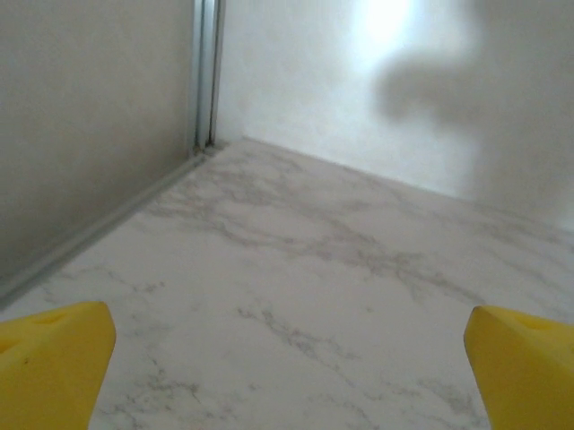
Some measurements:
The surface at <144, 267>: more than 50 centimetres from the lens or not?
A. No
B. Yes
A
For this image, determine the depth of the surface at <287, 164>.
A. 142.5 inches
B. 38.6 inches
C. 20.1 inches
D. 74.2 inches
C
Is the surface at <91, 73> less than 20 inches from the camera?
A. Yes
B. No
A
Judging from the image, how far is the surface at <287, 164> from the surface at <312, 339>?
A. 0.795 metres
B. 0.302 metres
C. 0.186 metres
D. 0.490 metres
B
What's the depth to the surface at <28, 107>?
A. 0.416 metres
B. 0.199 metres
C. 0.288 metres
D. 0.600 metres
C
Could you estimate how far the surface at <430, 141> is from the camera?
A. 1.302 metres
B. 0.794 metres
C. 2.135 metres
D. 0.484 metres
D
